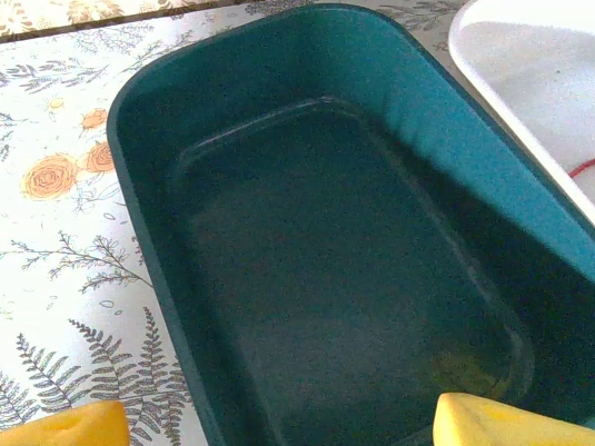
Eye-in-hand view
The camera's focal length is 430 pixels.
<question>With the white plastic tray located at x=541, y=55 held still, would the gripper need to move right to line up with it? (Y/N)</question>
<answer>Y</answer>
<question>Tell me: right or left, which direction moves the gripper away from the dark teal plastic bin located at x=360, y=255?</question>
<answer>left</answer>
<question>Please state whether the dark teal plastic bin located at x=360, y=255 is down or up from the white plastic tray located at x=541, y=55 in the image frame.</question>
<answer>down</answer>
